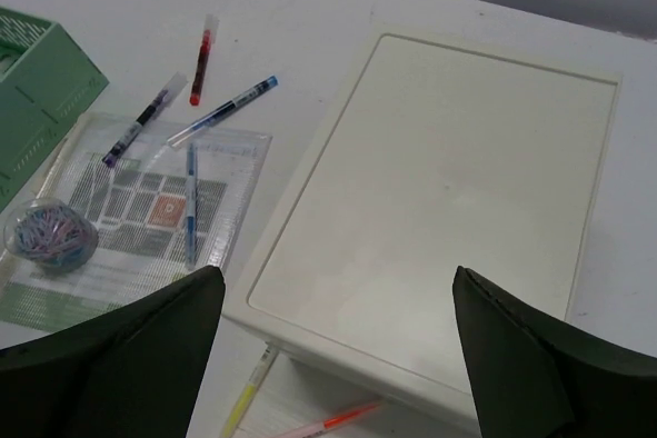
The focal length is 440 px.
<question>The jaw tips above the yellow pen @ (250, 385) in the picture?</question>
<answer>Yes</answer>
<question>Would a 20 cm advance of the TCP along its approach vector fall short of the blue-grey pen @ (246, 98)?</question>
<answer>Yes</answer>
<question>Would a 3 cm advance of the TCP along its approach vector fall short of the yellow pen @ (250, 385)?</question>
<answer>Yes</answer>
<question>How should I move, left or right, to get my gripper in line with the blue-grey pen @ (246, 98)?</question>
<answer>Left</answer>
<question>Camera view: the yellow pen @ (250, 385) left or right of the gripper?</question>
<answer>Left</answer>
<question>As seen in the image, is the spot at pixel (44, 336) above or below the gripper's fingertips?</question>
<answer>Below</answer>
